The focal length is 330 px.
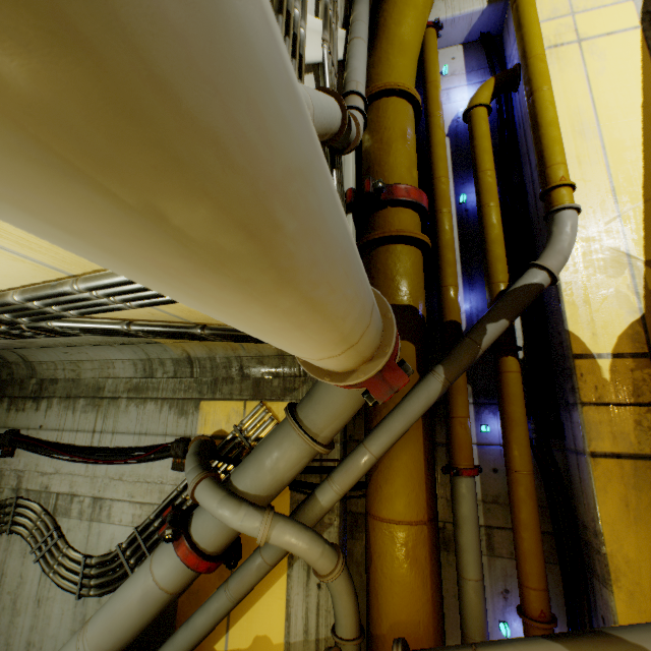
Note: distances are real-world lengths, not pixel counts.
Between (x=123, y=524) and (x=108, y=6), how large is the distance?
210 inches

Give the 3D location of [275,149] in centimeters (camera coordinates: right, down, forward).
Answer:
(-7, -25, 47)

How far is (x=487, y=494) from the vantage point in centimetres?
360

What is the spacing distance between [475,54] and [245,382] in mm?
6021

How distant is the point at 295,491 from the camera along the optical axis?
3695mm

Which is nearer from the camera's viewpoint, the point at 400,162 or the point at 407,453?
the point at 407,453

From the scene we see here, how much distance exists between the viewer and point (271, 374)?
13.5 feet

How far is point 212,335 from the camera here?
3.12m

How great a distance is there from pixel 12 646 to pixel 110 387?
3.33 meters

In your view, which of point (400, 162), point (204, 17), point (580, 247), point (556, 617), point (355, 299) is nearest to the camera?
point (204, 17)

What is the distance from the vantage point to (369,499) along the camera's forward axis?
338cm

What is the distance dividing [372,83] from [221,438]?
520cm

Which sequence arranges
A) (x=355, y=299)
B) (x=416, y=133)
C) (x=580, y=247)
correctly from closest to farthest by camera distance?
(x=355, y=299)
(x=580, y=247)
(x=416, y=133)

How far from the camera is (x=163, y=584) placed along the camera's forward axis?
10.2 feet

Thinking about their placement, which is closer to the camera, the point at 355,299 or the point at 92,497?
the point at 355,299

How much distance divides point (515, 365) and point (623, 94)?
3517mm

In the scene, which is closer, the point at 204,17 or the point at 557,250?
the point at 204,17

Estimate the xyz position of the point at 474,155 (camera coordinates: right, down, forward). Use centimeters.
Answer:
(194, -222, 424)

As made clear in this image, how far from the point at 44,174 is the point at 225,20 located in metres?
0.24

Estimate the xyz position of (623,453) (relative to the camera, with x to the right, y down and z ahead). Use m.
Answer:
(2.77, 1.19, 3.03)

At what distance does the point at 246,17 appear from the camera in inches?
14.3

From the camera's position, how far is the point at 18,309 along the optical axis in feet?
7.49

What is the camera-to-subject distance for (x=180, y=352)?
4.34m
